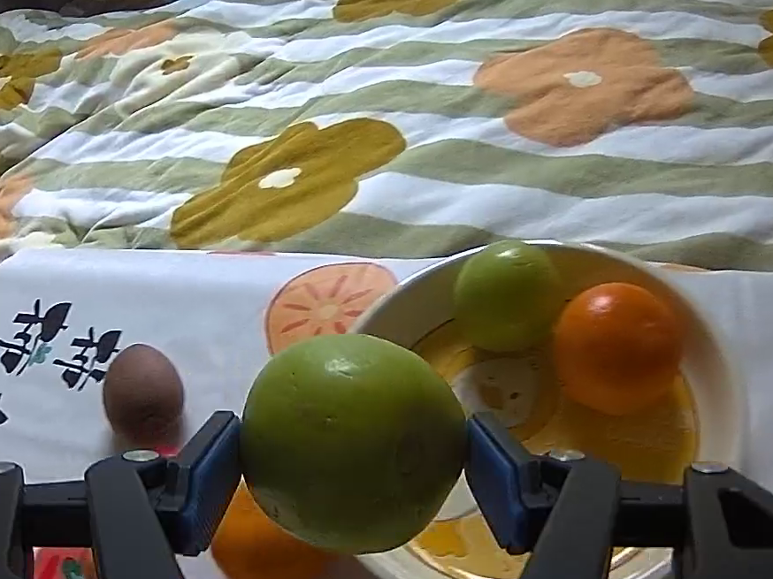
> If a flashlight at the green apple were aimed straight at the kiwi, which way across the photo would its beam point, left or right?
Left.
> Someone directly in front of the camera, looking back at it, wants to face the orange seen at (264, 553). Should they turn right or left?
Right.
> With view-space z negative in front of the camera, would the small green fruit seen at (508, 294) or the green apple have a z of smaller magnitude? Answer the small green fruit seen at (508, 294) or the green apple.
The green apple.
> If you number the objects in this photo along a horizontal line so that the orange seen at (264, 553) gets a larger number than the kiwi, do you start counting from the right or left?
Left.
